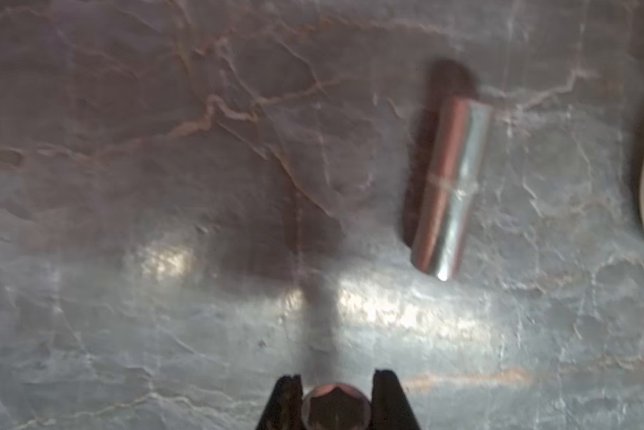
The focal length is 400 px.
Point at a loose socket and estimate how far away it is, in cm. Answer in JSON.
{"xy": [447, 185], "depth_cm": 10.9}
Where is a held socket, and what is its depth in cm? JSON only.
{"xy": [334, 429], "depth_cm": 7.9}
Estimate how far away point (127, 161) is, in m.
0.113
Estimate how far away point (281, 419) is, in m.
0.073
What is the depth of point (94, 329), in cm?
12.3
